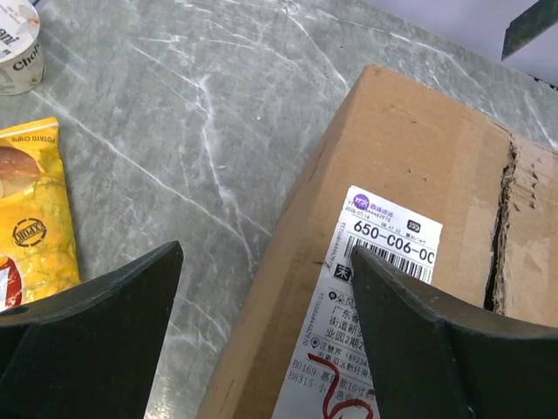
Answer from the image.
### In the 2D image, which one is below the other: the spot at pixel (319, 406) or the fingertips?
In the 2D image, the spot at pixel (319, 406) is below the fingertips.

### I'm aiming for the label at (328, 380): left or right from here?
Hmm, right.

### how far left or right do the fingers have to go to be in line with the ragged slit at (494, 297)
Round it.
Just about 11 centimetres right.

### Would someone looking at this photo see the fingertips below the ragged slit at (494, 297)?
No.

